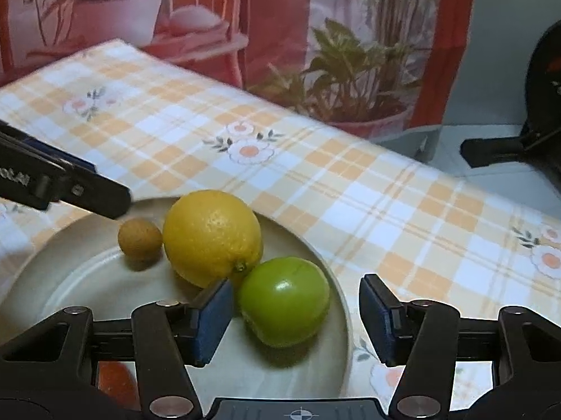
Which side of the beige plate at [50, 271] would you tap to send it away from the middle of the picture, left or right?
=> right
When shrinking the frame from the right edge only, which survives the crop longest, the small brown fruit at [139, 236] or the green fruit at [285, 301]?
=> the small brown fruit
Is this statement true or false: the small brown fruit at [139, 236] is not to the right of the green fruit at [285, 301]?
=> true
